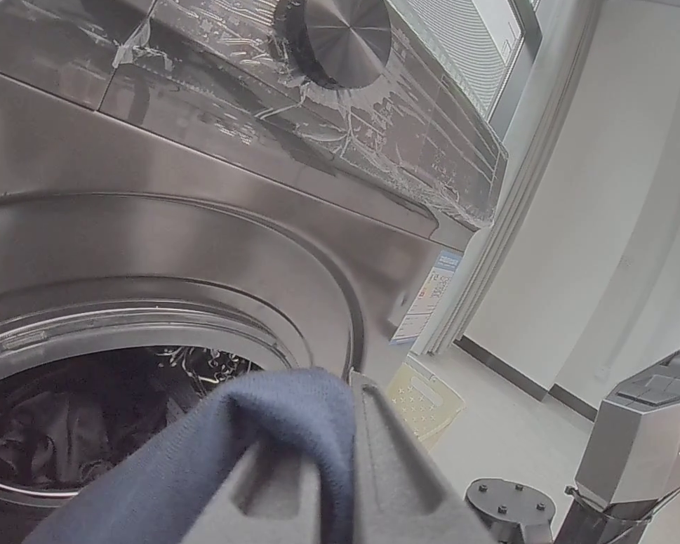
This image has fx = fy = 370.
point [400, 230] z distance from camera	11 in
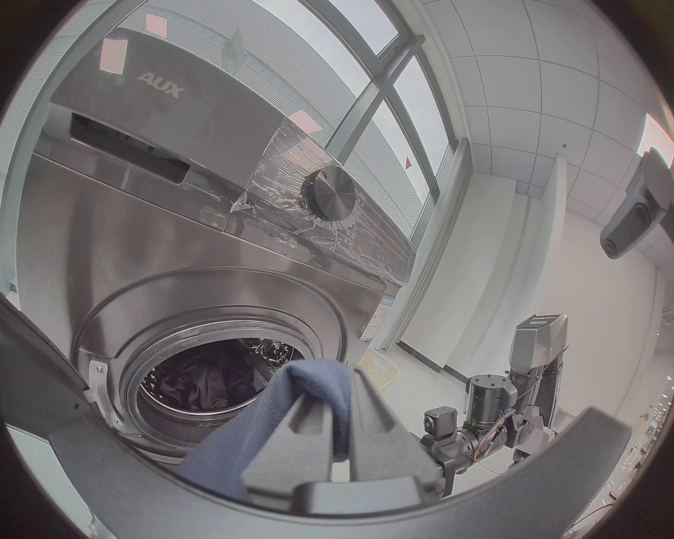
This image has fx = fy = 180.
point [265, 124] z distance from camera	5 in
